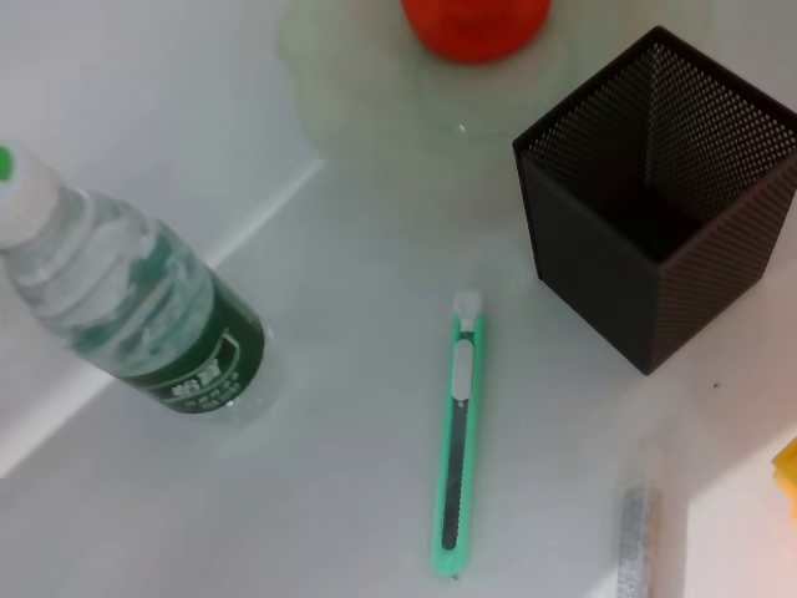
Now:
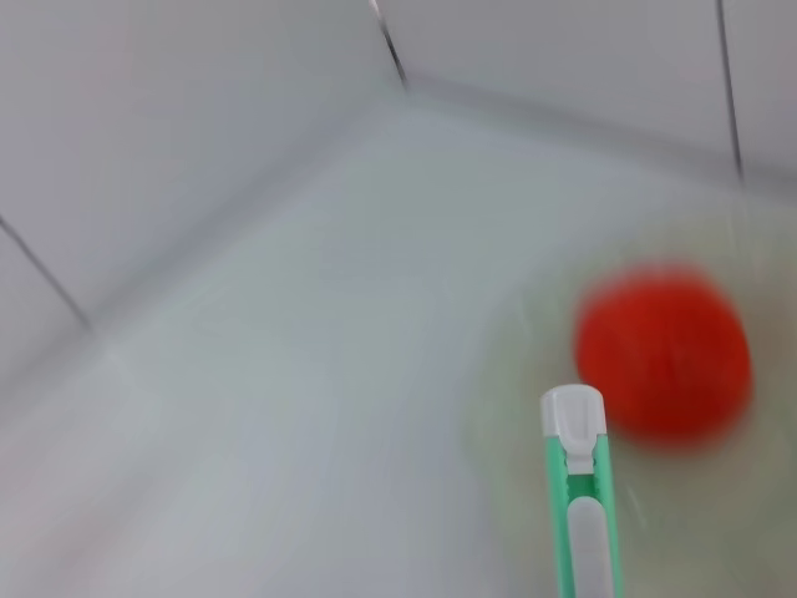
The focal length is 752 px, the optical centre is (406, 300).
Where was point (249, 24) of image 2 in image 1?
out of view
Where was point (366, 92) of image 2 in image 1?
out of view
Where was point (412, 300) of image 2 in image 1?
out of view
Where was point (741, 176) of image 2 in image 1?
out of view
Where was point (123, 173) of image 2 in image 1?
out of view
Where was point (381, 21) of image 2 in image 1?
out of view
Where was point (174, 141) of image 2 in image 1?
out of view
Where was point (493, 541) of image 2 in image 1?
[321, 185]
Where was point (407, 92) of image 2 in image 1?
out of view
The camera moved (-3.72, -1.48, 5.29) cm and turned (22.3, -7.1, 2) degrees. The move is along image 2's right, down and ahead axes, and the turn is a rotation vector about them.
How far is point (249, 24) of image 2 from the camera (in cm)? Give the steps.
Same point in image 1: out of view, so can't triangulate
Estimated depth ≈ 72.2 cm
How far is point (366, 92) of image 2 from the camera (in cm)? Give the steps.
Same point in image 1: out of view, so can't triangulate
Estimated depth ≈ 72.9 cm
